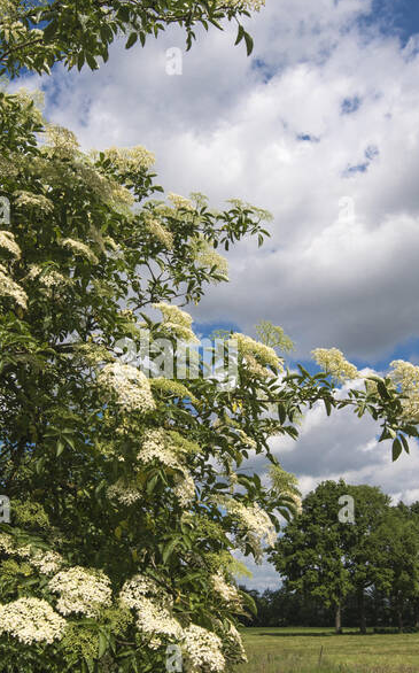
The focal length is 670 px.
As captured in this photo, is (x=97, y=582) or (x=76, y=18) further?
(x=76, y=18)

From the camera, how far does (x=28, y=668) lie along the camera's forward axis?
2627mm

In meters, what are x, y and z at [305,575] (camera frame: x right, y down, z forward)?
(9.55, 24.05, 65.37)

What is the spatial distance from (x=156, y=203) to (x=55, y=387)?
3028 mm

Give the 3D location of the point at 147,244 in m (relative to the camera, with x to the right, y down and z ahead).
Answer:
(-0.55, -0.76, 5.92)

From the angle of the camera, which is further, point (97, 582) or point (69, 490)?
point (69, 490)

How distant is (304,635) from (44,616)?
67.8 metres

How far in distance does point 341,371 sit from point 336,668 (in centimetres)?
1729

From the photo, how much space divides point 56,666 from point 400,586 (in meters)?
74.0

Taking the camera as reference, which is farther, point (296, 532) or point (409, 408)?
point (296, 532)

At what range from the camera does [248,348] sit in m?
4.21

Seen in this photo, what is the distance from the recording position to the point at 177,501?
11.7 ft

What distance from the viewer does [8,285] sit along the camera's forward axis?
343cm

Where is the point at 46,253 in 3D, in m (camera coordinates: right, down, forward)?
(-1.08, -0.52, 4.47)

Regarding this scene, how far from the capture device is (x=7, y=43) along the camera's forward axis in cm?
436

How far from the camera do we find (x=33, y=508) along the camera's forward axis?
359cm

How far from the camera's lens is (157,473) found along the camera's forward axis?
10.6 feet

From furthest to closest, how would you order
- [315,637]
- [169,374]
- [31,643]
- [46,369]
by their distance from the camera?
[315,637] → [169,374] → [46,369] → [31,643]

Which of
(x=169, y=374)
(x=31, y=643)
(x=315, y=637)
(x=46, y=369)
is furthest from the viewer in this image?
(x=315, y=637)

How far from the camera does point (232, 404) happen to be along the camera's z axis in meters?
4.35

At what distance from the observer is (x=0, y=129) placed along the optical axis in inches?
193

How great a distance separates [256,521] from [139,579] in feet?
2.50

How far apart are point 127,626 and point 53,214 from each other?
2.70 meters
